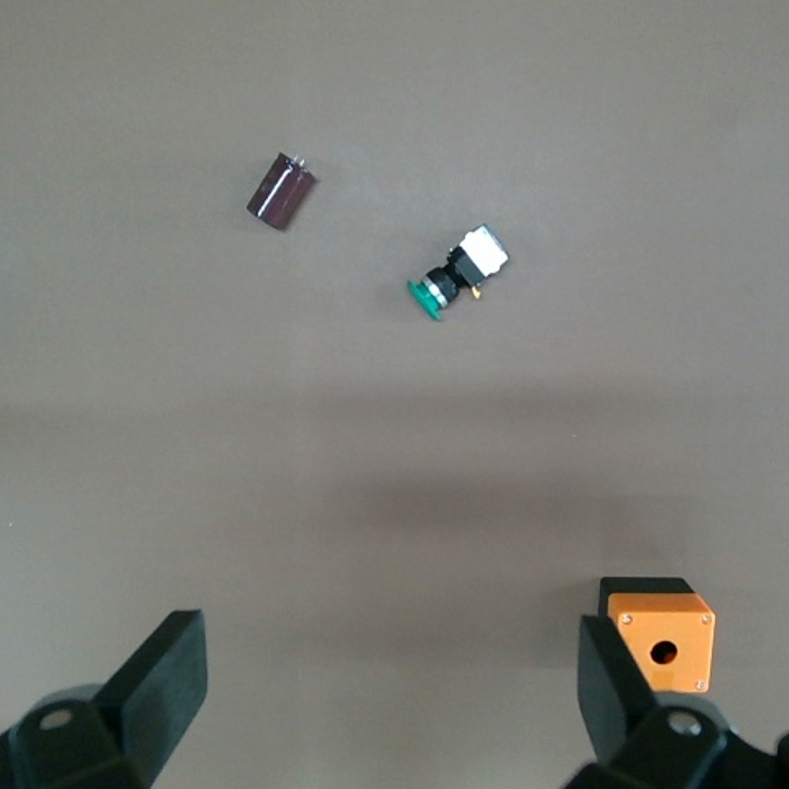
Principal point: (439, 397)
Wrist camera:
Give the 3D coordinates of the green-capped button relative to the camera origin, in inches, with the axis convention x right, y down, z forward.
(0.4, -3.6, 19.6)

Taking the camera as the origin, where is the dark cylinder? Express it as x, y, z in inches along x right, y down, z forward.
(-4.8, -6.2, 19.1)

